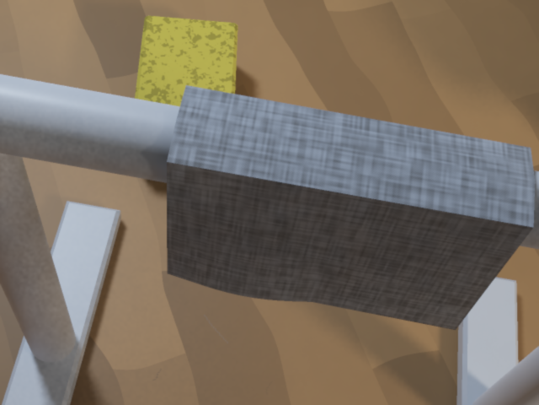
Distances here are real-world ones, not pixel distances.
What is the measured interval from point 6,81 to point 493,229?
0.141 m

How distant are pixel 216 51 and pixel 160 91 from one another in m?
0.044

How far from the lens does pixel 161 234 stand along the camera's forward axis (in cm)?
44.1

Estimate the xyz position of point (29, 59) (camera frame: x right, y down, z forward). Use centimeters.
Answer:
(-15.1, -8.9, 49.1)

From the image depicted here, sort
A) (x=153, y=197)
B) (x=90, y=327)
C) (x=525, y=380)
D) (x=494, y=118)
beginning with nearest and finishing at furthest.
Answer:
(x=525, y=380) → (x=90, y=327) → (x=153, y=197) → (x=494, y=118)

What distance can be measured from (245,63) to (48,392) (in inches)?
9.49

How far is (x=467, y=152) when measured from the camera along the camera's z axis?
221 mm

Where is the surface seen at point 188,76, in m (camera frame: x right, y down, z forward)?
(-0.047, -0.072, 0.450)

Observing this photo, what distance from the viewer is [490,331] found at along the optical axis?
0.419 metres

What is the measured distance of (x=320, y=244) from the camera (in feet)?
0.769

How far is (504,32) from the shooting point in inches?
21.55

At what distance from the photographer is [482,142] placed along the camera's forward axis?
0.737 ft

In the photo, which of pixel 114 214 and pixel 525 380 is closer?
pixel 525 380

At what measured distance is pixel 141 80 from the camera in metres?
0.445

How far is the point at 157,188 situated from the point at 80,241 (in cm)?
5.8

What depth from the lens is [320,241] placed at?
233 mm

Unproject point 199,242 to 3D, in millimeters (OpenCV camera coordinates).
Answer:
(-22, 12, 244)

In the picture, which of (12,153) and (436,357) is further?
(436,357)

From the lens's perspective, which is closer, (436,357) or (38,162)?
(436,357)

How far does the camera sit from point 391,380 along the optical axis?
1.352 feet

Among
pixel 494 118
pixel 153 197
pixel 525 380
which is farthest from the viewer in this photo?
pixel 494 118

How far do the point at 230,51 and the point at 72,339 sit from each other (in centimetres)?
19.0

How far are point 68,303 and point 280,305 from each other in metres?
0.112
